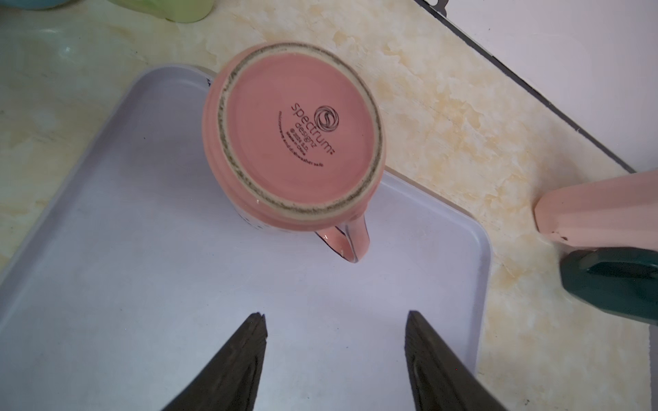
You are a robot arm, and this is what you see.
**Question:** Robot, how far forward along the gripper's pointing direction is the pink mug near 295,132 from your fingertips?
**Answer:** 0.036 m.

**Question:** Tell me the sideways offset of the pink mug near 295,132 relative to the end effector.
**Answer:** Left: 0.015 m.

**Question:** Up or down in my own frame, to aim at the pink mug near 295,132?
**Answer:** Up.

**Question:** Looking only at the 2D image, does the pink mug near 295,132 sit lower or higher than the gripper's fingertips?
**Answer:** Higher.

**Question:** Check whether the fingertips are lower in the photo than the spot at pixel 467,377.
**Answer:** No.

